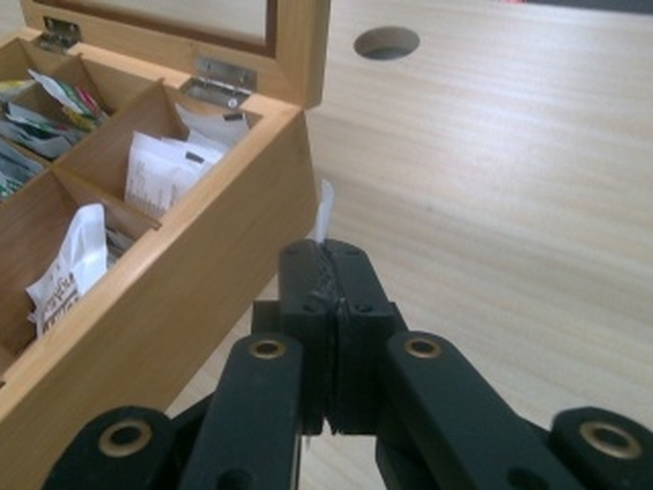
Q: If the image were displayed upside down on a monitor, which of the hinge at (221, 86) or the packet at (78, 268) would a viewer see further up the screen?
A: the packet
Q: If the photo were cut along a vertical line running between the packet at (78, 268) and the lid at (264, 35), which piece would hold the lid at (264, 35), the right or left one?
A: right
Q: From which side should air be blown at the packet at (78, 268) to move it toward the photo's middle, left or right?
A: left
